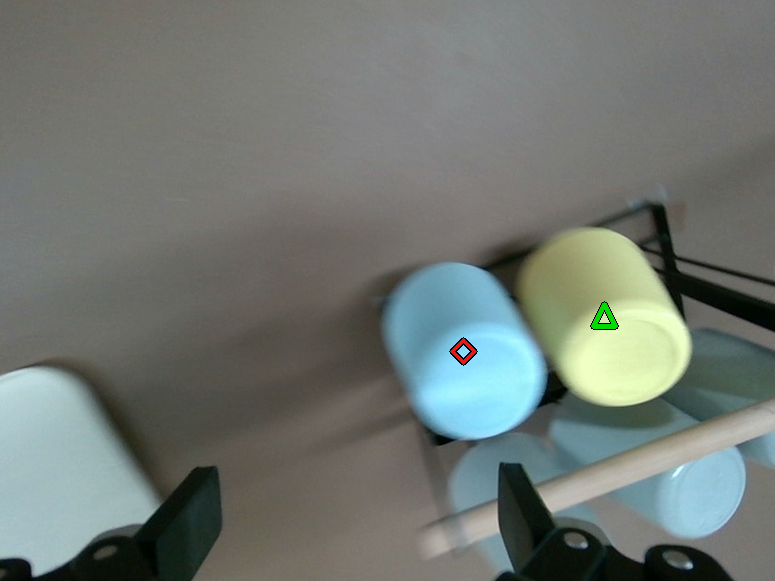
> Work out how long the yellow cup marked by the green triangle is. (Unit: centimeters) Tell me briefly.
Somewhere around 9.7 centimetres.
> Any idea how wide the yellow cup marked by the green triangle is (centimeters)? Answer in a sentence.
It measures about 6.4 centimetres.
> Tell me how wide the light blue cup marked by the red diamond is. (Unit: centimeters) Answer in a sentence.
My estimate is 7.0 centimetres.
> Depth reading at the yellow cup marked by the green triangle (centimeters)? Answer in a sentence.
I'd estimate 20.4 centimetres.
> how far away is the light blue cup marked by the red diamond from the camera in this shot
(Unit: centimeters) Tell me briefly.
Around 22.4 centimetres.
